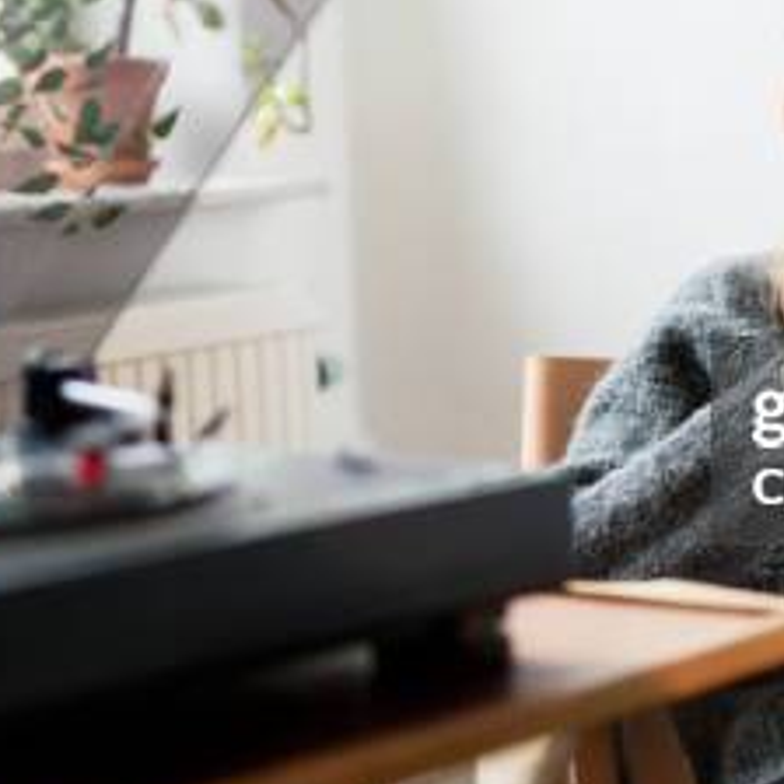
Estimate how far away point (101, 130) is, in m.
1.161
